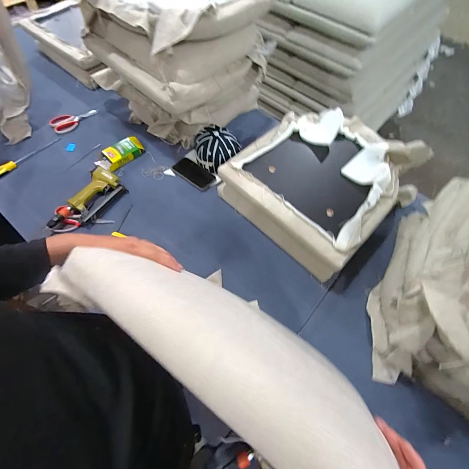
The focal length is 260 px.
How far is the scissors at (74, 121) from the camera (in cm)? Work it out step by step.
Edges: (49, 122), (97, 113)
Actual size across the line of sight ≈ 19.8 cm
Apparent size = √((97 − 49)² + (122 − 113)²) = 49 px
Depth = focal length × actual size ÷ apparent size = 260 × 19.8 ÷ 49 = 105.1 cm
